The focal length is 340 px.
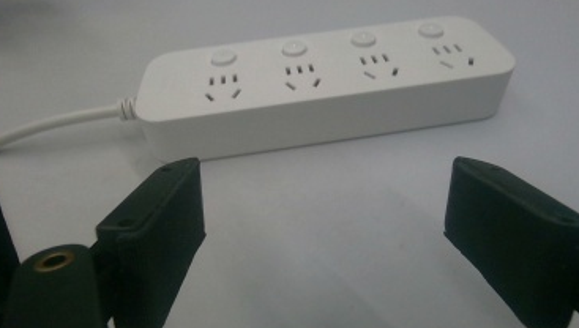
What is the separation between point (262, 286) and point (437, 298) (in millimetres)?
69

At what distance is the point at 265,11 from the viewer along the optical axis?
316mm

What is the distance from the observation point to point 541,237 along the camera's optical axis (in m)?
0.07

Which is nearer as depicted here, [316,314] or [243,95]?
[316,314]

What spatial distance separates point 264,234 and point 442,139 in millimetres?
113

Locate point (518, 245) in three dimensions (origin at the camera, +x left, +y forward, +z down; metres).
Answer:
(-0.049, 0.074, 0.018)

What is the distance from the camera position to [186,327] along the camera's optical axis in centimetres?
13.1

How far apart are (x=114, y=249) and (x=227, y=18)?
29.1 centimetres

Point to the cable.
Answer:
(37, 130)

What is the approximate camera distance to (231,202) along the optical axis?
0.557ft

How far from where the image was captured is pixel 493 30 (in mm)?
272

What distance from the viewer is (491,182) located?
0.270 ft

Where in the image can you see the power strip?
[324, 85]

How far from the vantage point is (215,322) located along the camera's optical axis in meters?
0.13

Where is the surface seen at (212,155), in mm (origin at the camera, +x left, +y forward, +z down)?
(42, 185, -5)

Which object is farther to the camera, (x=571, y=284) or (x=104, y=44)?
(x=104, y=44)

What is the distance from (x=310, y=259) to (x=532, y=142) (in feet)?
0.46

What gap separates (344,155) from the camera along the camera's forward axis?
7.38 inches

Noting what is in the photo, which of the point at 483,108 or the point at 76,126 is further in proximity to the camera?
the point at 76,126
